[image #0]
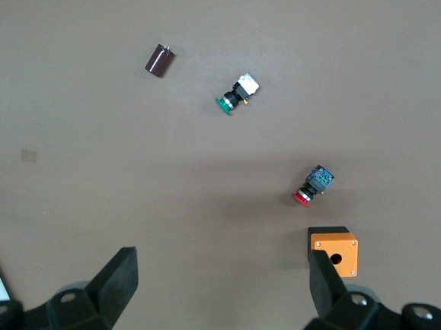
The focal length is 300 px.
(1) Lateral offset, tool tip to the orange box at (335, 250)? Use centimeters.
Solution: right by 17.5
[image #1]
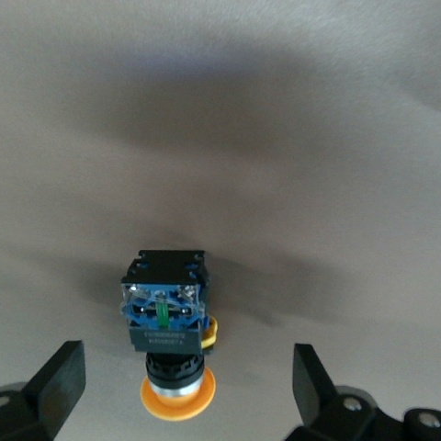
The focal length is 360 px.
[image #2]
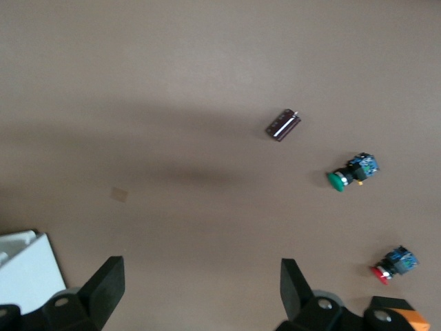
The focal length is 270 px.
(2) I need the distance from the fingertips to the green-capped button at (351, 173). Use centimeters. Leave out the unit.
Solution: 38.8
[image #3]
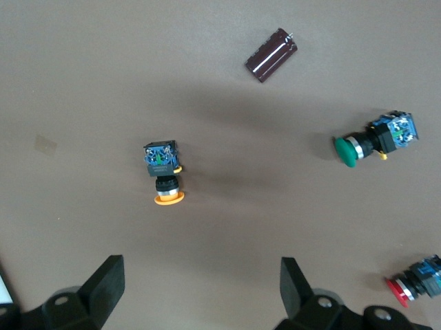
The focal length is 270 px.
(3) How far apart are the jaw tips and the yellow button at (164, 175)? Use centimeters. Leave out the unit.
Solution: 18.6
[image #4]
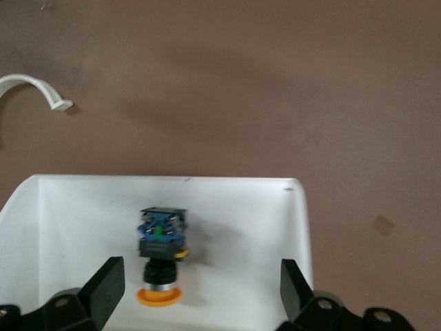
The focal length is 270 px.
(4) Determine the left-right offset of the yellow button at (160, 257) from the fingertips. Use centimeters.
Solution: left by 4.3
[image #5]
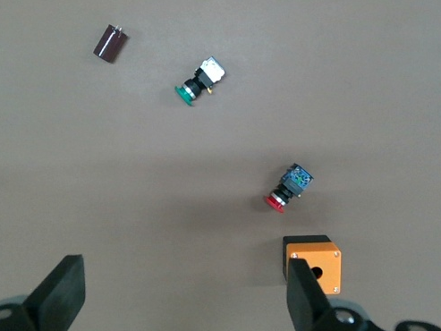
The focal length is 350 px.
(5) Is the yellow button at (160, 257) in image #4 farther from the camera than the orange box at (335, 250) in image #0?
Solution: no
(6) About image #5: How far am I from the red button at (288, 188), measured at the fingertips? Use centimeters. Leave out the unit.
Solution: 41.0
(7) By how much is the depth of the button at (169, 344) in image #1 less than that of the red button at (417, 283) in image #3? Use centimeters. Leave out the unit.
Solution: 20.1
